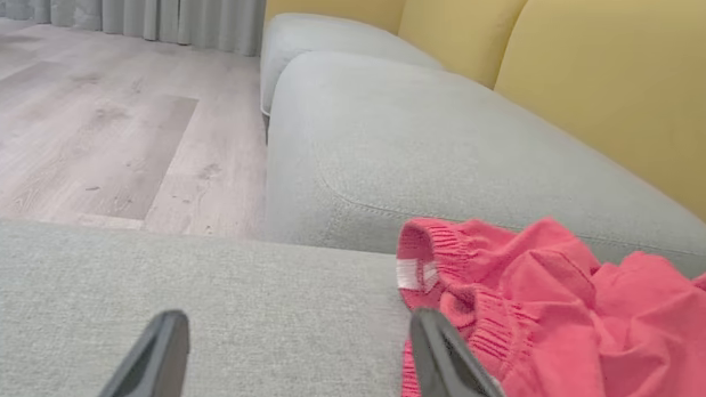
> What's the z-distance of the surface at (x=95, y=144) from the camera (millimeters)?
1573 millimeters from the camera.
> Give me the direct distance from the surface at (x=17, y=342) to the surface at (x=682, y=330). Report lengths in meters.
Roughly 0.310 meters in a straight line.
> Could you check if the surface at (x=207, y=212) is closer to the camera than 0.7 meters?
no
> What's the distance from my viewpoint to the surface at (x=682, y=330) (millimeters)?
It's about 273 millimeters away.
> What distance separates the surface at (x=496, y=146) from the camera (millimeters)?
818 millimeters from the camera.
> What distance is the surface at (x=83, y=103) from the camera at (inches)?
Maybe 75.6 inches.
